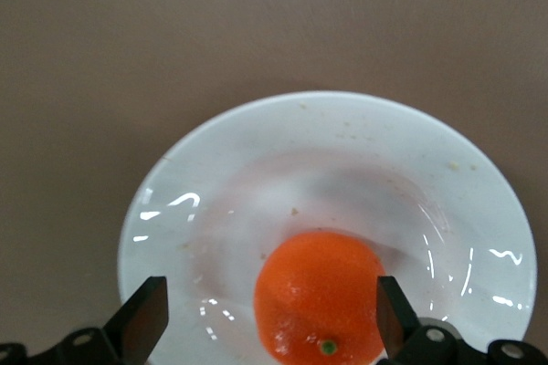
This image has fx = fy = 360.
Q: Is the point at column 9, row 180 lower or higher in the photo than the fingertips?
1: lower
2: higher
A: 2
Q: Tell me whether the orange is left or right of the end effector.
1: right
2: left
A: 1
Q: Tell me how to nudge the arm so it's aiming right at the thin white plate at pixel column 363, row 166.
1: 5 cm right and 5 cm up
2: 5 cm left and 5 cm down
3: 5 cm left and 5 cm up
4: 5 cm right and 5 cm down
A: 1
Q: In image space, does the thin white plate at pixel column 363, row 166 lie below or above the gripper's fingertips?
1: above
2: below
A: 1
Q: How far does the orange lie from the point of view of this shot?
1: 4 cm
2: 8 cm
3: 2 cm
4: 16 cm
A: 4
